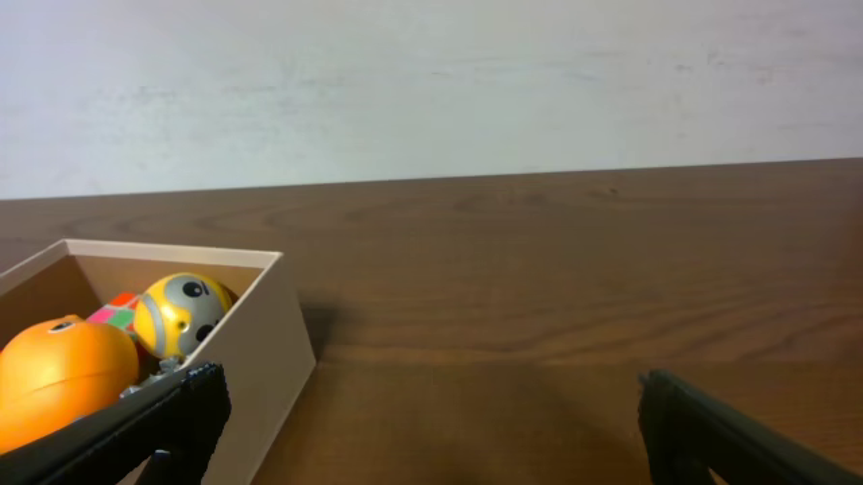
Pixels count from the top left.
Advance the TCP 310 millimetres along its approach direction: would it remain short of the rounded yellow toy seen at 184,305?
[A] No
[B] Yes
A
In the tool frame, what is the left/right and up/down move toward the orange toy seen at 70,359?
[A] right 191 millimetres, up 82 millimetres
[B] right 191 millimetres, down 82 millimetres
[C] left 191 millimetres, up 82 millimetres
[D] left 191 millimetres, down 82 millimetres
D
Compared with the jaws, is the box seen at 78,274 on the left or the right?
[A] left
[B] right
A
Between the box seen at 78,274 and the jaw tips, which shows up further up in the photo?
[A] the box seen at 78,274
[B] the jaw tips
A
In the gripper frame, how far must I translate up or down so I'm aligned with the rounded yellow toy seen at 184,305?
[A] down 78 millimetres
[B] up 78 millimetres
A
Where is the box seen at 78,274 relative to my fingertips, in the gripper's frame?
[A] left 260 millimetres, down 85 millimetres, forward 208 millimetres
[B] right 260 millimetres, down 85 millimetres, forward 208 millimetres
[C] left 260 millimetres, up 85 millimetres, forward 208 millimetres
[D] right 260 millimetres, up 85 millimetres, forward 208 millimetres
A
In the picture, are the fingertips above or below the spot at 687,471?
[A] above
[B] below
A
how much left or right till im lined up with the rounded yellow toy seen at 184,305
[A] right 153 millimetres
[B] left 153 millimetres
B
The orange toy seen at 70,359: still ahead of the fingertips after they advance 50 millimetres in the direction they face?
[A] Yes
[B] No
A
